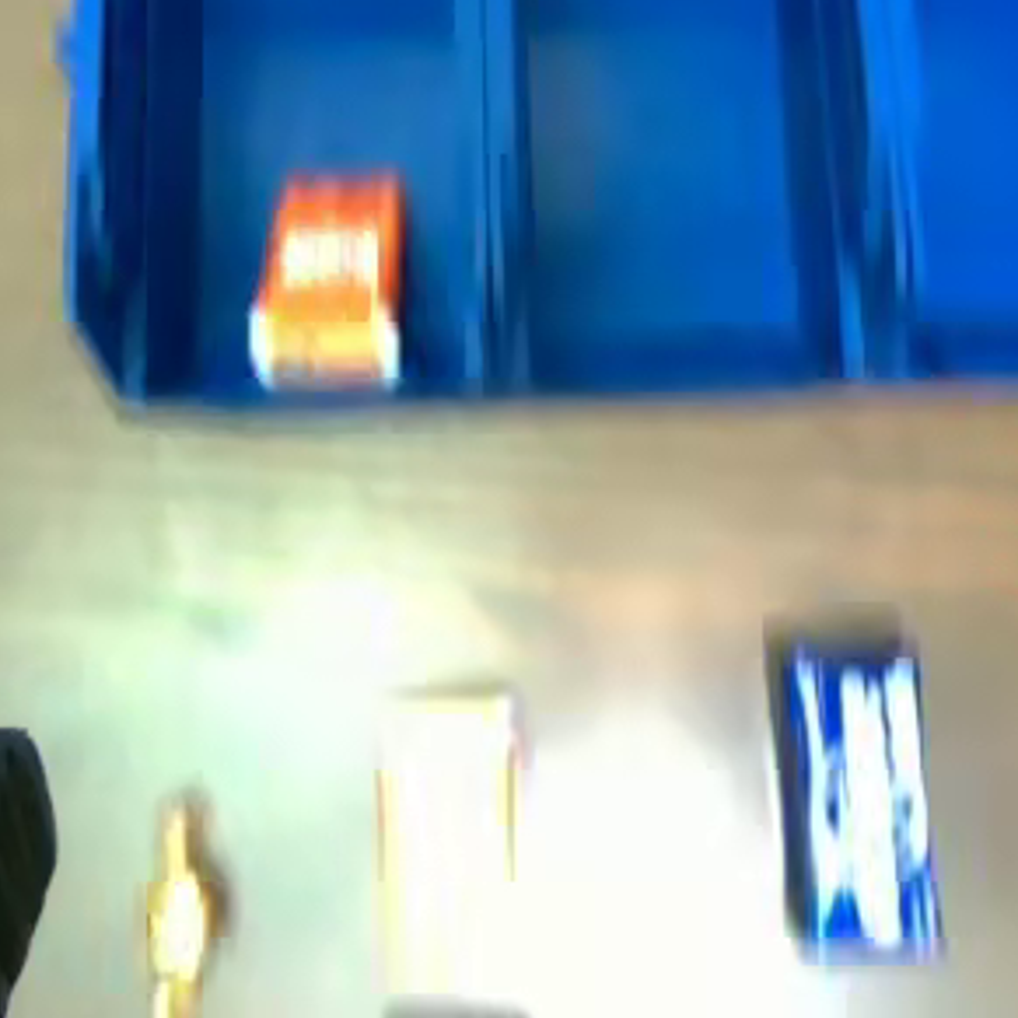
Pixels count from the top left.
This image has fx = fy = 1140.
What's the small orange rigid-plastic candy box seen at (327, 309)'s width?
approx. 0.033 m
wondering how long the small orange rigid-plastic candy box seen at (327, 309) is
approx. 0.053 m
